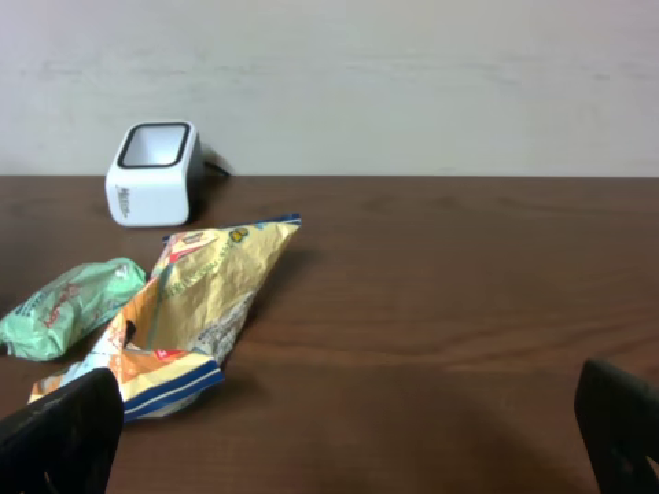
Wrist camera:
Q: Quick one: the surface at (32, 367) or the surface at (639, 122), which is farther out from the camera? Tell me briefly.
A: My answer is the surface at (639, 122).
Q: Which lies at the greater depth: the surface at (499, 286) or the surface at (199, 427)? Tell me briefly.
A: The surface at (499, 286) is farther.
Q: Are the camera and the surface at (299, 454) less than 150 mm apart? Write 1 for yes and 0 for no.
A: 0
Q: distance from camera to the surface at (100, 343)? Tell me briefly.
A: 259 mm.
Q: Depth estimate for the surface at (293, 404), please. Tell me briefly.
A: It's about 293 mm away.
